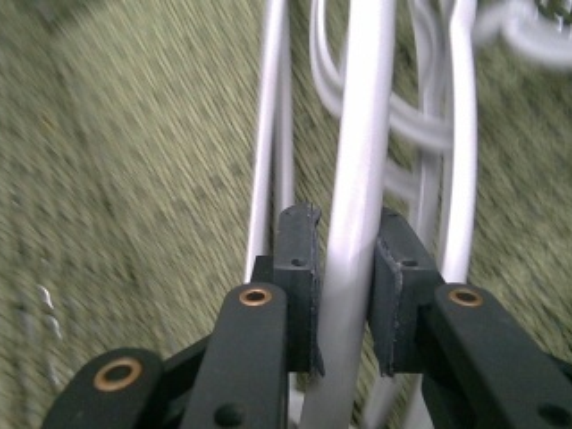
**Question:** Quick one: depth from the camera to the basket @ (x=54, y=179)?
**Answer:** 19.8cm

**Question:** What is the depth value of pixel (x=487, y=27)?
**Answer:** 12.0cm

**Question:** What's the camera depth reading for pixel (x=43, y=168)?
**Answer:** 19.5cm

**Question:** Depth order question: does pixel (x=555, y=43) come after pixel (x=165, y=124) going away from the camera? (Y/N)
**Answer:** N

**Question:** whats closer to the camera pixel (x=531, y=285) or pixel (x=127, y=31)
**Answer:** Pixel (x=531, y=285)

